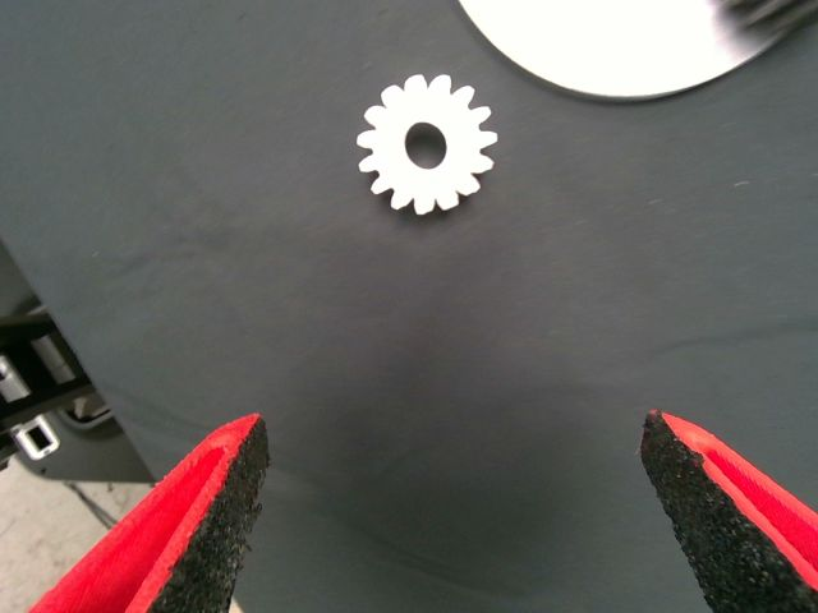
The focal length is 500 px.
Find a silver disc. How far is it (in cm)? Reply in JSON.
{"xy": [597, 47], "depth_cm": 16.5}
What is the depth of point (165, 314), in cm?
19.4
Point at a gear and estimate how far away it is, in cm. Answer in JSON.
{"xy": [422, 102], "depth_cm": 16.6}
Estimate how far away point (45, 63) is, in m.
0.179
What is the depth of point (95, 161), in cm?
18.4
